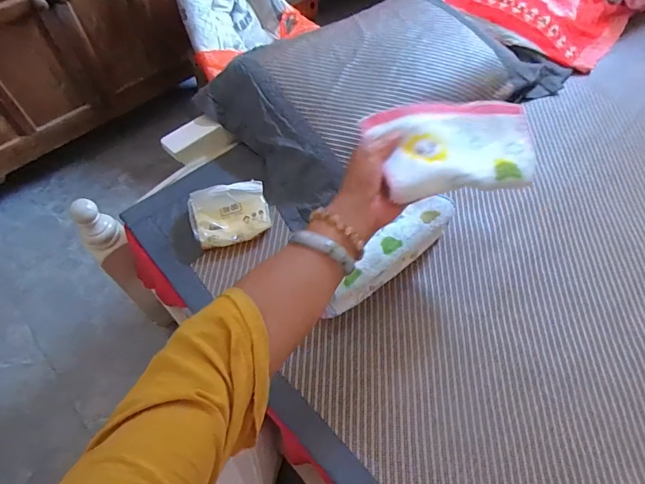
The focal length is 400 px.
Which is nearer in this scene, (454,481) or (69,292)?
(454,481)

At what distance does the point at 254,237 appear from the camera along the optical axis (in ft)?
2.234

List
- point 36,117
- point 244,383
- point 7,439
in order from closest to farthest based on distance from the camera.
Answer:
point 244,383 → point 7,439 → point 36,117

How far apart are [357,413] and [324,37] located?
2.319 feet

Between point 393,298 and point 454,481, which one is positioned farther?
point 393,298

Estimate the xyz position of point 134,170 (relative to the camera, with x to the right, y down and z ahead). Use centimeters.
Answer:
(-65.0, -24.6, 134.9)

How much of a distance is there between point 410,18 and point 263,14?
0.666 meters

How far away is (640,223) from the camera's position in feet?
2.312

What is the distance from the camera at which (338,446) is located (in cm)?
50.9

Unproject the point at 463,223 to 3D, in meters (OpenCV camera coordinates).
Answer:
(0.245, -0.032, 0.699)

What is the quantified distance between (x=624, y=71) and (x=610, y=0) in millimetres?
250

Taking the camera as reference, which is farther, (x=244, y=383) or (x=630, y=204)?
(x=630, y=204)

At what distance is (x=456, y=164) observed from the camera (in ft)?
1.440

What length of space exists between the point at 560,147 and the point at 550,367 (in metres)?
0.442

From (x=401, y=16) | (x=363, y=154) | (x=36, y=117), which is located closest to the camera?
(x=363, y=154)

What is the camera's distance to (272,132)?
710 millimetres

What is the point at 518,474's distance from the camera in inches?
19.59

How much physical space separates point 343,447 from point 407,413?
9.7cm

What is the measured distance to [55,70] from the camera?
46.05 inches

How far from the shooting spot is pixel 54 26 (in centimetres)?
109.7

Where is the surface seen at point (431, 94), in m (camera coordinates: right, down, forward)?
(0.209, -0.284, 0.767)

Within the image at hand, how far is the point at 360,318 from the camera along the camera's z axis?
60.6 centimetres

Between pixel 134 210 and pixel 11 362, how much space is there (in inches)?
28.35
